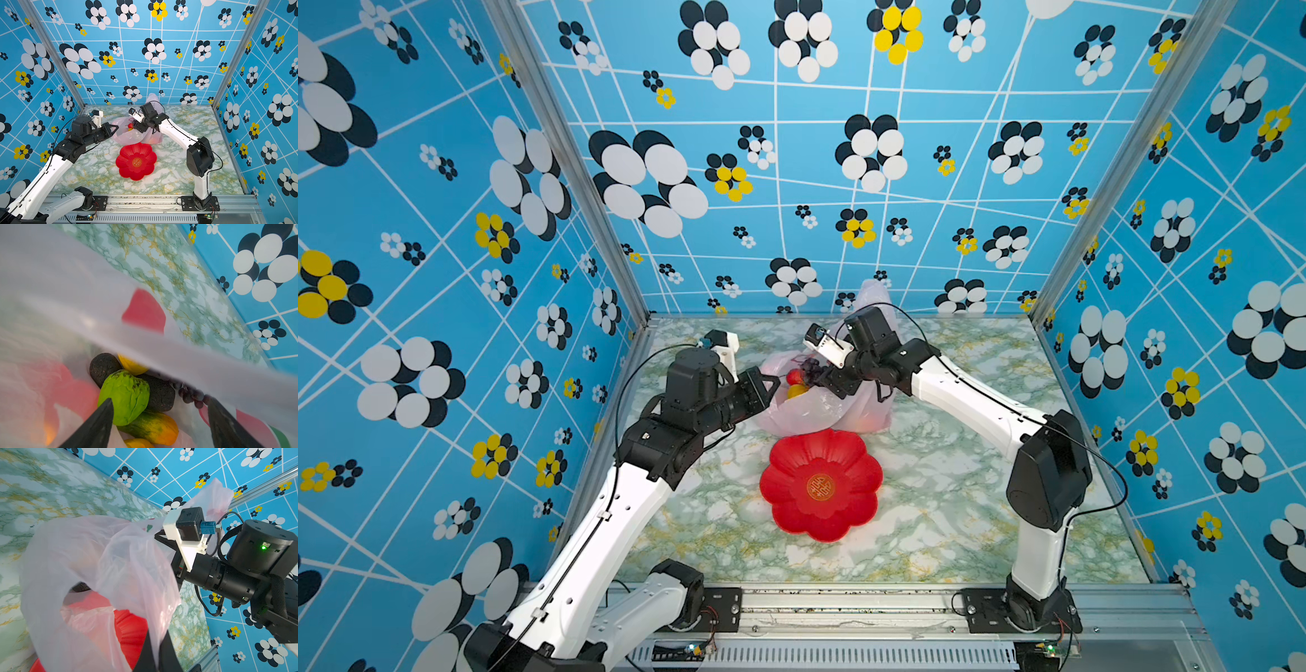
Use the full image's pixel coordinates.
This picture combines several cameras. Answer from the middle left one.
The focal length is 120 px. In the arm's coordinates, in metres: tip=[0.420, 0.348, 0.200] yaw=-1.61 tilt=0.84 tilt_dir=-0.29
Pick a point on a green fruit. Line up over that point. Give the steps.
Green fruit: pixel (124, 397)
Where the gripper would land: (140, 393)
Offset right in the image ≈ -0.022 m
Offset up in the image ≈ -0.003 m
Image right, in the arm's axes = (cos(yaw), sin(yaw)) = (cos(-1.61), sin(-1.61)) = (-0.039, -0.999)
Image up, in the arm's axes = (-sin(yaw), cos(yaw)) = (0.999, -0.039)
Move = offset right × image right + offset up × image up = -0.022 × (-0.039, -0.999) + (-0.003) × (0.999, -0.039) = (-0.002, 0.022) m
Goal = tip + move = (0.420, 0.348) + (-0.002, 0.022) = (0.418, 0.370) m
Distance to move = √((-0.002)² + 0.022²) = 0.022 m
Lined up to begin with (within 0.02 m)? 0.022 ≥ 0.02, so no
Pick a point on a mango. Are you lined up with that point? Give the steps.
Mango: pixel (151, 427)
Where the gripper would land: (140, 393)
Offset right in the image ≈ 0.026 m
Offset up in the image ≈ -0.049 m
Image right, in the arm's axes = (cos(yaw), sin(yaw)) = (cos(-1.61), sin(-1.61)) = (-0.039, -0.999)
Image up, in the arm's axes = (-sin(yaw), cos(yaw)) = (0.999, -0.039)
Move = offset right × image right + offset up × image up = 0.026 × (-0.039, -0.999) + (-0.049) × (0.999, -0.039) = (-0.050, -0.024) m
Goal = tip + move = (0.420, 0.348) + (-0.050, -0.024) = (0.370, 0.324) m
Distance to move = √((-0.050)² + (-0.024)²) = 0.055 m
Lined up (within 0.02 m)? 0.055 ≥ 0.02, so no
